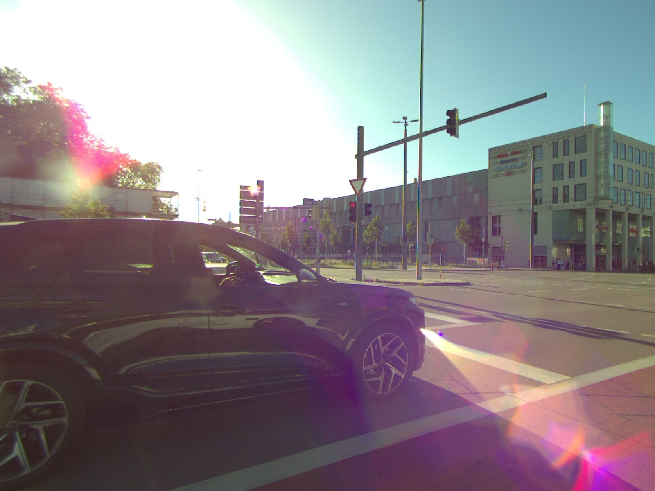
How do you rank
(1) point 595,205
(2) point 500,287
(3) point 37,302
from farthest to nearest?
(1) point 595,205 → (2) point 500,287 → (3) point 37,302

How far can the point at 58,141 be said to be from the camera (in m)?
47.7

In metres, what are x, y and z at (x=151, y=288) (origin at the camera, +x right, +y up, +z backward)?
(-1.34, -0.31, -3.10)

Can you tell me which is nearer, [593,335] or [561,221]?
[593,335]

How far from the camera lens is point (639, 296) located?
43.8ft

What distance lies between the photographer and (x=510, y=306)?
403 inches

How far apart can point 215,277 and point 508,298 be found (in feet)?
32.8

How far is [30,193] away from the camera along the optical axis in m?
41.0

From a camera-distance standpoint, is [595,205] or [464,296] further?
[595,205]

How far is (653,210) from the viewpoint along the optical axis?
2760 inches

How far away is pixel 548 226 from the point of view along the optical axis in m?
63.9

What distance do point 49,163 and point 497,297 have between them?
62541 millimetres

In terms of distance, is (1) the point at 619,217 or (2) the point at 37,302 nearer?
(2) the point at 37,302

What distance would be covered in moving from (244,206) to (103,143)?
98.4 ft

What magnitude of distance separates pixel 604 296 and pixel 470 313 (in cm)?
730

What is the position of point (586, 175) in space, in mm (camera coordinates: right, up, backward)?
(38785, 10090, -59340)

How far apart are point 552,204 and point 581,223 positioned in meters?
5.79

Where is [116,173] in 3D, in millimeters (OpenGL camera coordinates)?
(-32288, 10602, -62755)

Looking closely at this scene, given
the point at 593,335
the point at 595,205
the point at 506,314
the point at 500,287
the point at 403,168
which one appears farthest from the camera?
the point at 595,205

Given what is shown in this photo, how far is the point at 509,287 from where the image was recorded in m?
15.4

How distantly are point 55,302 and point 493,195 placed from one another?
76.9 m

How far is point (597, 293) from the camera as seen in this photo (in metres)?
13.7

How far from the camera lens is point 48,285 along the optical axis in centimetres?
274
